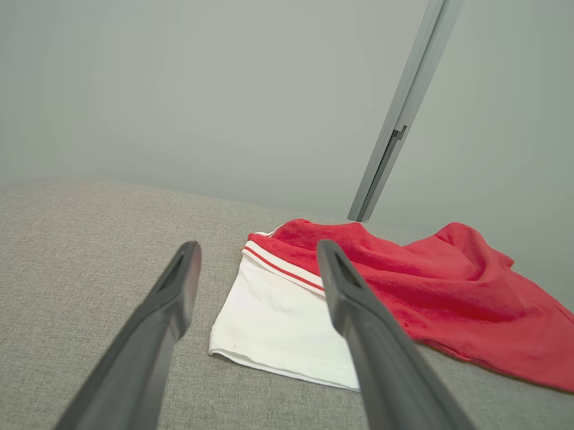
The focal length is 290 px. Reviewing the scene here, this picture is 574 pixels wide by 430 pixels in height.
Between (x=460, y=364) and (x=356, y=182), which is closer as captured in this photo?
(x=460, y=364)

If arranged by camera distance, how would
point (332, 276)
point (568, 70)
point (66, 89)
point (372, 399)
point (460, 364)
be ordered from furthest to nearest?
1. point (568, 70)
2. point (66, 89)
3. point (460, 364)
4. point (332, 276)
5. point (372, 399)

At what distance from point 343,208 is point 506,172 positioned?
0.43 m

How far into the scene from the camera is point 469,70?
26.77 inches

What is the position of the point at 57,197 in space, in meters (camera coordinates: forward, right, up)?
(0.359, -0.299, 0.023)

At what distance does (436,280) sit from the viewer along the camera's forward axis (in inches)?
11.00

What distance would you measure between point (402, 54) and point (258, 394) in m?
0.70

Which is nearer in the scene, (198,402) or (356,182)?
(198,402)

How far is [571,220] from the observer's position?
2.862 ft

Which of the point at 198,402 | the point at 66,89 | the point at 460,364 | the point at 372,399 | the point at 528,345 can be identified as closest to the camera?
the point at 372,399

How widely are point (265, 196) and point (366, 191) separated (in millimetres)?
266

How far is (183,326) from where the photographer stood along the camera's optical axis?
0.08m

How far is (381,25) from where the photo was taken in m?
0.62

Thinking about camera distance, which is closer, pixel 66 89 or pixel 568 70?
pixel 66 89

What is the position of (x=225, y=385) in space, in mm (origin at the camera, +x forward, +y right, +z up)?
(189, -41, -115)

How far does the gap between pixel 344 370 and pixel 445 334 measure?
0.11m

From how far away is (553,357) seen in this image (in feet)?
0.92

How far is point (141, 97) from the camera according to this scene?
644 millimetres

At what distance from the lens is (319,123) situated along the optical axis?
70.1cm

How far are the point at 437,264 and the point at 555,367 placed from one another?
0.13 meters

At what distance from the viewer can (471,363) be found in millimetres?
256

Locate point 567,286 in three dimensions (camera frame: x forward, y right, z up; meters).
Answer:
(0.458, 0.431, -0.110)

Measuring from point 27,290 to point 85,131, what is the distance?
58.2 centimetres
